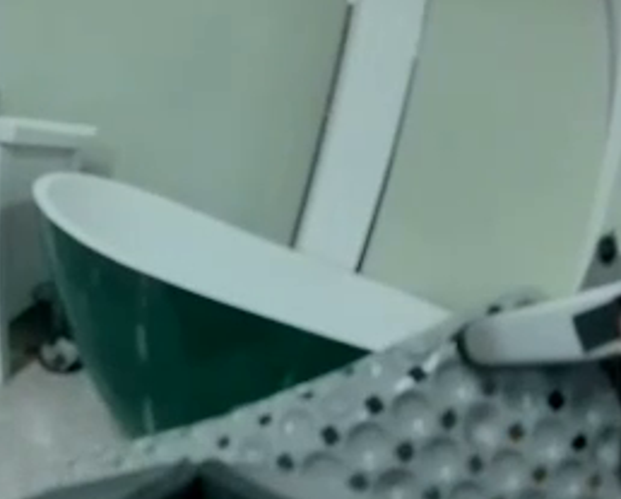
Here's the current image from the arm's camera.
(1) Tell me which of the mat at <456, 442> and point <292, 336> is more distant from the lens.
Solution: point <292, 336>
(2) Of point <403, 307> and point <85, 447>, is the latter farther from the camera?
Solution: No
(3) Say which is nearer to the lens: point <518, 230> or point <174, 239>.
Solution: point <174, 239>
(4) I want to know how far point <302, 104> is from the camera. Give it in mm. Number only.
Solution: 1313
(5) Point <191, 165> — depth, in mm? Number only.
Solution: 1305
